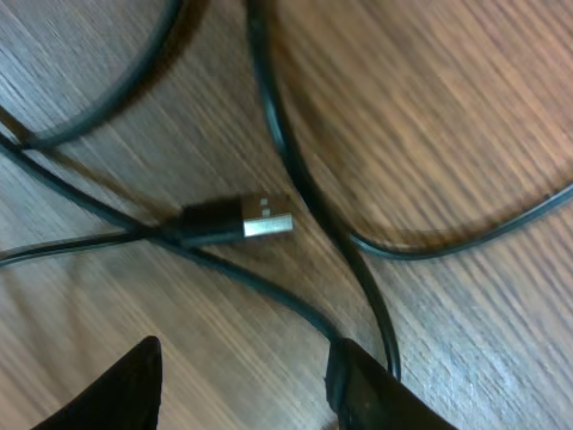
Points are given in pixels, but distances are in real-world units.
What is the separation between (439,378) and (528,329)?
2.7cm

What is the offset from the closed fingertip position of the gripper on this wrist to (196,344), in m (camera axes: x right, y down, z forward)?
(-0.019, 0.006, 0.023)

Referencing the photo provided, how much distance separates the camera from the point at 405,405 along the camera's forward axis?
0.064 metres

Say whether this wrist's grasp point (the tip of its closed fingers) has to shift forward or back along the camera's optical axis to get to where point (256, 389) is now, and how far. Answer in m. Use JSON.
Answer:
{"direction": "forward", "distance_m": 0.025}

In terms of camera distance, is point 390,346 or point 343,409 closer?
point 343,409

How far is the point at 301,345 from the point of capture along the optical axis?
115 mm

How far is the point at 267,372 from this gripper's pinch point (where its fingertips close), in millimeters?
27

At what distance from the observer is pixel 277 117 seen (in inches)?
4.00

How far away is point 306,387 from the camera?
11.8 centimetres

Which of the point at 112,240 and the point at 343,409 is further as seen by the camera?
the point at 112,240

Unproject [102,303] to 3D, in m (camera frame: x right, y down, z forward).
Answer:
(-0.059, 0.028, 0.118)

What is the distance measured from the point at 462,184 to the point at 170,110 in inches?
3.13

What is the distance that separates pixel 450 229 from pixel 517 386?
0.159 feet

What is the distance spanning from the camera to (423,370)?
0.113 metres

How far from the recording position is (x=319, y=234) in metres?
0.108

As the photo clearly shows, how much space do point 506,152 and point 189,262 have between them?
0.291ft

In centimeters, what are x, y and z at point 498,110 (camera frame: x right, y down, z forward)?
(5.1, -2.5, 9.8)

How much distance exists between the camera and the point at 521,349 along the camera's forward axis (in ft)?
0.360

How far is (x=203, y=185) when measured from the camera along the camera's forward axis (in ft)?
0.353

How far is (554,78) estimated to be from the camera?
96 mm

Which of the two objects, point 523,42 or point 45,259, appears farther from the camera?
point 45,259

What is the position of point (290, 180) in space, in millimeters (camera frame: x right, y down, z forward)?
(1, -9, 105)

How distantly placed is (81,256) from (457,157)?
11.1cm

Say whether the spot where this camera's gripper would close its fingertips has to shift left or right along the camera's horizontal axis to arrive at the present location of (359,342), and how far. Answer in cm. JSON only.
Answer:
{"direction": "right", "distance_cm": 3.0}

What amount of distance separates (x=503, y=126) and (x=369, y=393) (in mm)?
71
